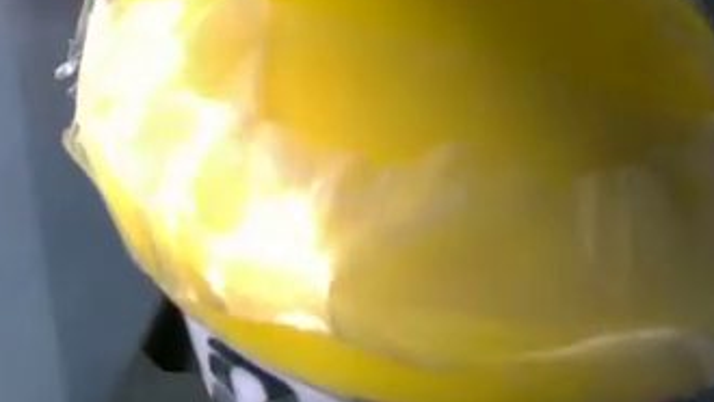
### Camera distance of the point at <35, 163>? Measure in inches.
12.5 inches.

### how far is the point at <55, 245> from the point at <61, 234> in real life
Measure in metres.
0.007 metres.

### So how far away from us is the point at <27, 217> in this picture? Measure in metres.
0.296 metres.

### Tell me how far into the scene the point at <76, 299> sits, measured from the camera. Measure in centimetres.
27.5 centimetres.

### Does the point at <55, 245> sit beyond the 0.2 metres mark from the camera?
Yep.

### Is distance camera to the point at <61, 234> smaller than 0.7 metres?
Yep.

